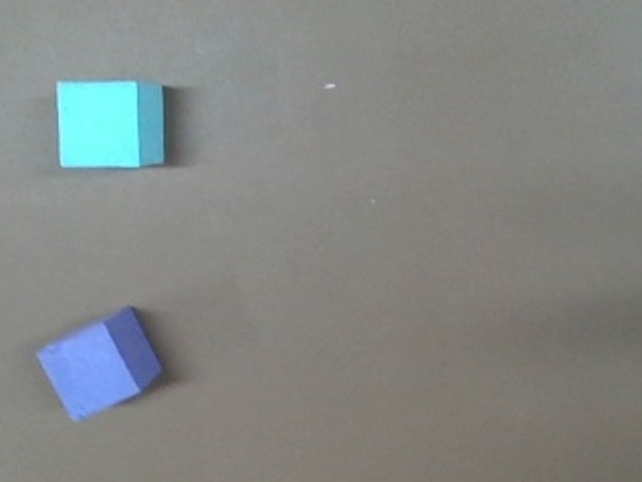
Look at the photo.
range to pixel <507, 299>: 23.4 inches
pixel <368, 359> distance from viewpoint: 24.1 inches
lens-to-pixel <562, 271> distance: 23.1 inches
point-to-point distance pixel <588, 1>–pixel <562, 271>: 7.6 inches
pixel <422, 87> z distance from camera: 22.9 inches
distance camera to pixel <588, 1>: 22.1 inches
